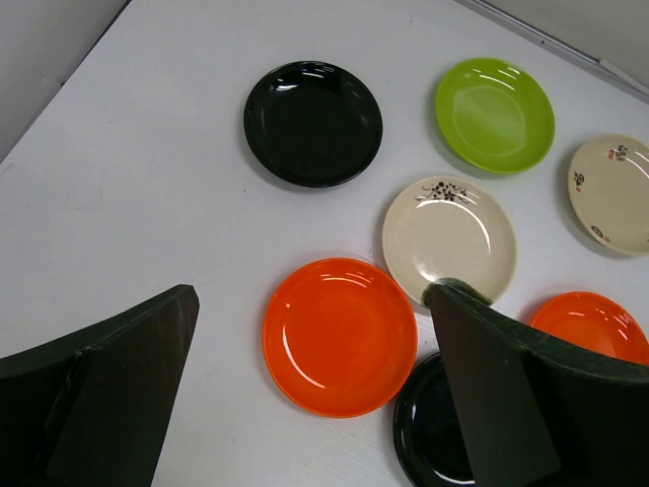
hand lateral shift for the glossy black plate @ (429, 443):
103 mm right.
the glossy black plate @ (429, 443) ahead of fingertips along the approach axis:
11 mm.
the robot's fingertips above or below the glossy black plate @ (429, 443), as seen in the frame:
Above.
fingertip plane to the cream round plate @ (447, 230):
209 mm.
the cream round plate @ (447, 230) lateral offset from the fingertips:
139 mm right.
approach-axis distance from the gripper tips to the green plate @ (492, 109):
351 mm.
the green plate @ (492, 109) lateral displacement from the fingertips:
207 mm right.
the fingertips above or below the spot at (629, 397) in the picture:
Above.
